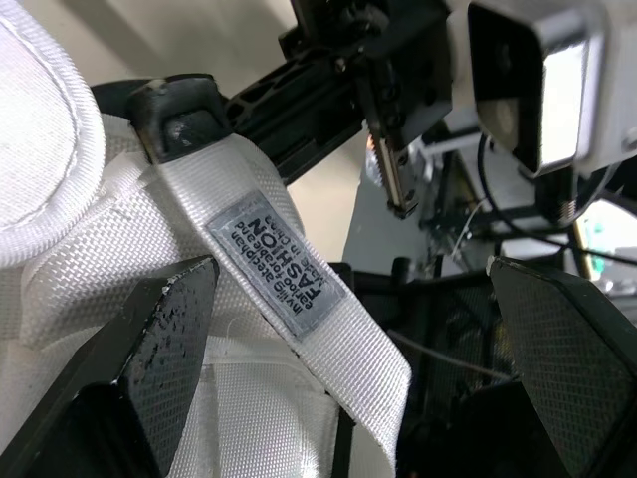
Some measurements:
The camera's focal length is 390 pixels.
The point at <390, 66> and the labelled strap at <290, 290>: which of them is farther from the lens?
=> point at <390, 66>
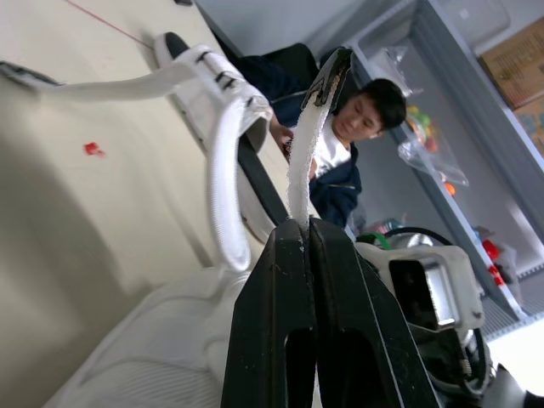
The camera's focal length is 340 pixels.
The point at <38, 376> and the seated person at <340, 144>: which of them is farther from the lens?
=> seated person at <340, 144>
